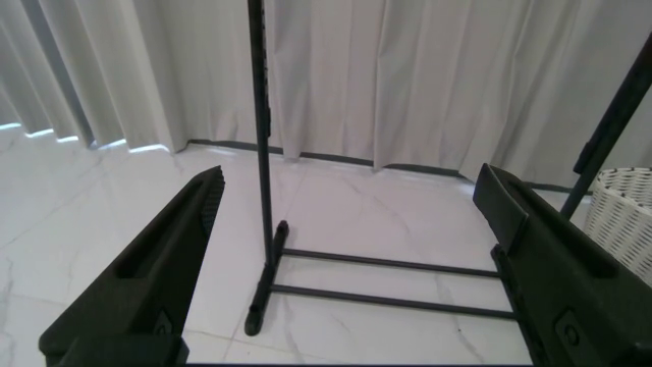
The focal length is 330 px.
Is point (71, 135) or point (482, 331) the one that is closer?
point (482, 331)

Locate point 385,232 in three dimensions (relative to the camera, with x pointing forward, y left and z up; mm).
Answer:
(1162, -217, -168)

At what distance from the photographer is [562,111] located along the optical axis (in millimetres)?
1238

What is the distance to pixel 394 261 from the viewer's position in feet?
3.430

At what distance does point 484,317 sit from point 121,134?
1.618m

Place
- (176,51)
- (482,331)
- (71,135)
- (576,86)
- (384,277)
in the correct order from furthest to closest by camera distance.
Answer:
(71,135) > (176,51) > (576,86) > (384,277) > (482,331)

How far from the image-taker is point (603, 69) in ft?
3.720

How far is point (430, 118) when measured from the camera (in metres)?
1.379

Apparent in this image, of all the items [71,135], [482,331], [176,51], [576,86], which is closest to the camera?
[482,331]

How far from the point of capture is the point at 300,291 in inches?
36.86

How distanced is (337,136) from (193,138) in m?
0.705

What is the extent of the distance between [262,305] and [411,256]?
19.70 inches

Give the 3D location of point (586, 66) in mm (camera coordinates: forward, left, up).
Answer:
(1135, -912, 412)

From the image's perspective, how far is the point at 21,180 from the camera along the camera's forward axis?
1.282 meters

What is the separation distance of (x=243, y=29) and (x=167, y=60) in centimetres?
36.3

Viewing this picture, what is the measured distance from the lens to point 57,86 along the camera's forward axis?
52.50 inches

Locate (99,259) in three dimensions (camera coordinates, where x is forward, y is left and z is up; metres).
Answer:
(0.996, 0.683, -0.226)

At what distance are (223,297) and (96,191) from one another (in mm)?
744

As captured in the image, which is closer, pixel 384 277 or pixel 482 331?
pixel 482 331

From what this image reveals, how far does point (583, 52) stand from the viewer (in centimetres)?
111.0

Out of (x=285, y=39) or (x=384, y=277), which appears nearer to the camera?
(x=384, y=277)

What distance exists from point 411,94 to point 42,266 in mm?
1381

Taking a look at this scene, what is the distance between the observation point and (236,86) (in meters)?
1.439
